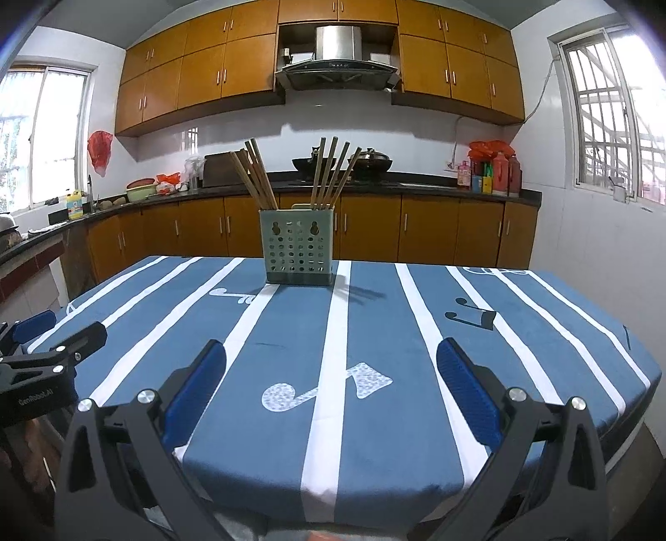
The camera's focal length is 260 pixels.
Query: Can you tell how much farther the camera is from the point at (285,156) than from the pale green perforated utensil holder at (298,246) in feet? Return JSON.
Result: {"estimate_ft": 4.9}
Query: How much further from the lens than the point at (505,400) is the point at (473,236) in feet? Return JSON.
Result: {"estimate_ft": 5.0}
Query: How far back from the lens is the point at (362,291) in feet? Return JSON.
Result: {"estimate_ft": 1.5}
